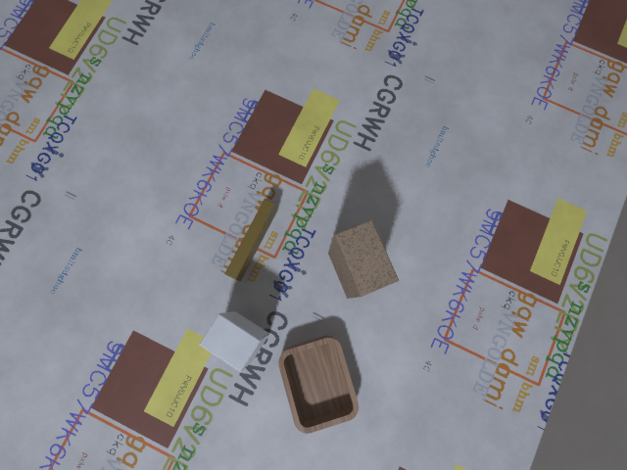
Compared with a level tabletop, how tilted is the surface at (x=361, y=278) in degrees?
About 1 degree.

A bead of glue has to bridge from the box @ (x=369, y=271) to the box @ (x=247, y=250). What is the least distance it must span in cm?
About 6.8 cm.

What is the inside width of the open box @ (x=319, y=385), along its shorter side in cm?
About 5.1 cm.

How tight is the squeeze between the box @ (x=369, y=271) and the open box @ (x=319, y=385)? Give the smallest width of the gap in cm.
About 4.1 cm.

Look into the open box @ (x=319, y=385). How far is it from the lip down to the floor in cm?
About 2.2 cm.

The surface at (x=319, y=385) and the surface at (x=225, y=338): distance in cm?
About 11.8 cm.

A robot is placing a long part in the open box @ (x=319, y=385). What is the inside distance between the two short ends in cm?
About 6.6 cm.

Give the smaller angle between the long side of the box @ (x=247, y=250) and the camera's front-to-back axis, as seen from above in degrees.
About 23 degrees.

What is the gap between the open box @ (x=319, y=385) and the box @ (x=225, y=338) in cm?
About 2.1 cm.

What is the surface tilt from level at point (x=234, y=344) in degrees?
About 0 degrees.

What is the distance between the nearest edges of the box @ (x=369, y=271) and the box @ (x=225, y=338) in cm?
About 8.6 cm.

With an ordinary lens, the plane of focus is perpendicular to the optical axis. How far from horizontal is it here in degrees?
About 10 degrees.

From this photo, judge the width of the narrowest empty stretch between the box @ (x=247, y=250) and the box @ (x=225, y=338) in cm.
About 3.1 cm.

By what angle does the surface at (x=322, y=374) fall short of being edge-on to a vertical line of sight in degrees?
About 90 degrees.

